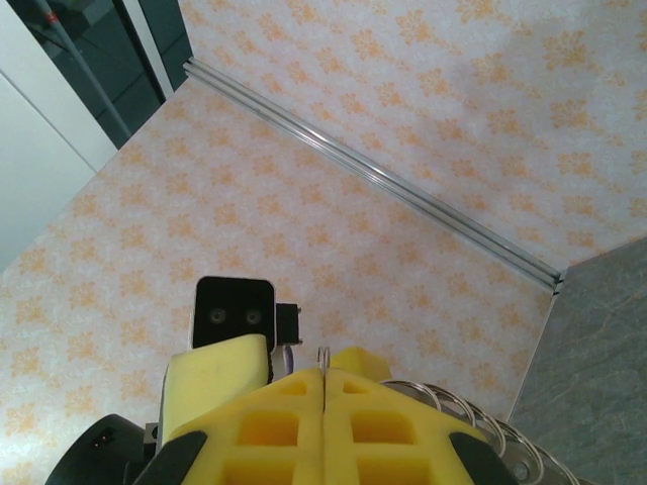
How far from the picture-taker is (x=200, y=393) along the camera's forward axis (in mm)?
113

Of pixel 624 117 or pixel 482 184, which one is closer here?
pixel 624 117

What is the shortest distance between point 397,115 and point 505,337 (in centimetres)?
49.6

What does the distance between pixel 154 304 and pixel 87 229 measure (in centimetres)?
21.1

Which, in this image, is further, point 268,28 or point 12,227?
point 12,227

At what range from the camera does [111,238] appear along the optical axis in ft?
2.59

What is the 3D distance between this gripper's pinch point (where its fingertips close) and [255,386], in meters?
0.03

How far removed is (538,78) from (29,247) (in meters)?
0.93

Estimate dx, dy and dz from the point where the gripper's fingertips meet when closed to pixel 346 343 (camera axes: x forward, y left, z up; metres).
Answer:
(0.675, -0.036, -0.167)

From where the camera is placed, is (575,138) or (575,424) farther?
(575,138)

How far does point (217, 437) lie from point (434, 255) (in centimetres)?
82.2

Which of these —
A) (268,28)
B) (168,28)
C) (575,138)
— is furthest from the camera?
(168,28)

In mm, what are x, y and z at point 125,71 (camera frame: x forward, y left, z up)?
(2842, 1463, 1219)

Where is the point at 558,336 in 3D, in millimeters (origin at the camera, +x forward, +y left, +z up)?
(671, -395, -167)

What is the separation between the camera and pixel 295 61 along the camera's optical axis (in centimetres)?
74.3

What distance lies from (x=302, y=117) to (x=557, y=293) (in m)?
0.65

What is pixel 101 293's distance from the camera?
753 millimetres

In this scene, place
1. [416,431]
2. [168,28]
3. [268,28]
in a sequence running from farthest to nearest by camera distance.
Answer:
[168,28]
[268,28]
[416,431]

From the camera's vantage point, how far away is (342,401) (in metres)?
0.07

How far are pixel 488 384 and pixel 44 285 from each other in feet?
2.89

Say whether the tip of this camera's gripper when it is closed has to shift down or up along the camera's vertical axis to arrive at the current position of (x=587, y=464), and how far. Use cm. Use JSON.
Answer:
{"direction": "down", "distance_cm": 23.5}

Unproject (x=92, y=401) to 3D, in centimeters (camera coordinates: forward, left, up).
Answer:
(69.2, 41.6, -28.7)

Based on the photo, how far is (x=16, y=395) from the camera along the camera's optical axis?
0.69 metres

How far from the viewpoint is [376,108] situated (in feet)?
2.40

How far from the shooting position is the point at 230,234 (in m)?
0.82

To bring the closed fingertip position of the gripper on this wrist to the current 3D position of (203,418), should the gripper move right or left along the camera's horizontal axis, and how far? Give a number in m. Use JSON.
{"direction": "left", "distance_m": 0.022}

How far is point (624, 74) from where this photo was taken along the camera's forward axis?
17.87 inches
